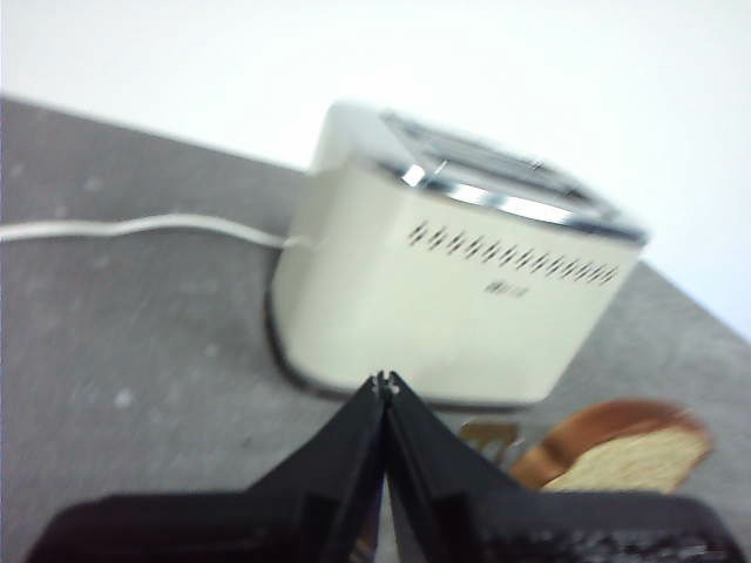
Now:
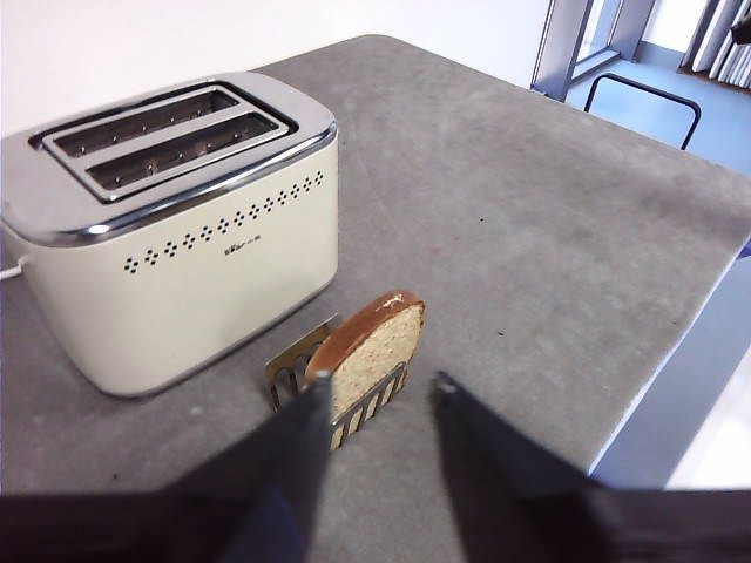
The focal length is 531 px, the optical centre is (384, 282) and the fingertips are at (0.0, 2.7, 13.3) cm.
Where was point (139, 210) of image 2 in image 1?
[455, 189]
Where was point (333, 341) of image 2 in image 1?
[595, 416]
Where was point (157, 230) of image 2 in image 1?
[459, 218]
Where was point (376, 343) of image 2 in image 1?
[647, 452]
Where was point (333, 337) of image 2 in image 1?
[593, 413]
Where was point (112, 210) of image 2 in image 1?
[433, 177]
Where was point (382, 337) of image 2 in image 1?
[658, 451]
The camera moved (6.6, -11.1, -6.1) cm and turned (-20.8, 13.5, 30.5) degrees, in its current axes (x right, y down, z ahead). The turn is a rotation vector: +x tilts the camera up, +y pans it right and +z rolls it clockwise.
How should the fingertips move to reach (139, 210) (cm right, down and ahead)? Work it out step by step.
Match in image 1: (455, 189)
Lens distortion: small
Without the rotation = (455, 189) rotated by (20.8, -13.5, -30.5) degrees = (212, -19)
Parallax in y = -19 - 210 = -229 px
Pixels from centre = -19 - 282 = -301 px
Depth = (focal length * move down - pixels from centre * move ahead) / parallax = (531 * (-11.1) - (-301) * (-6.1)) / (-229) = (-5894.1 - 1836.1) / (-229) = -7730.2 / (-229) = 33.8 cm
Right of the camera = (x - centre x) * depth / focal length = (139 - 384) * 33.8 / 531 = -15.6 cm
Down from the camera = (y - centre y) * depth / focal length = (210 - 282) * 33.8 / 531 = -4.6 cm
Offset = (right, down, depth) - fingertips = (-15.6, -4.6, 33.8) - (0.0, 2.7, 13.3) = (-15.6, -7.3, 20.5) cm
Between the fingers? no
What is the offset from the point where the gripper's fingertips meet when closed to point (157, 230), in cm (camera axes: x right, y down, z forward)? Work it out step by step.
Match in image 1: (459, 218)
Lens distortion: small
Without the rotation = (459, 218) rotated by (20.8, -13.5, -30.5) degrees = (235, 12)
Parallax in y = 12 - 230 = -218 px
Pixels from centre = 12 - 282 = -270 px
Depth = (focal length * move down - pixels from centre * move ahead) / parallax = (531 * (-11.1) - (-270) * (-6.1)) / (-218) = (-5894.1 - 1647) / (-218) = -7541.1 / (-218) = 34.6 cm
Right of the camera = (x - centre x) * depth / focal length = (157 - 384) * 34.6 / 531 = -14.8 cm
Down from the camera = (y - centre y) * depth / focal length = (230 - 282) * 34.6 / 531 = -3.4 cm
Offset = (right, down, depth) - fingertips = (-14.8, -3.4, 34.6) - (0.0, 2.7, 13.3) = (-14.8, -6.1, 21.3) cm
Between the fingers? no
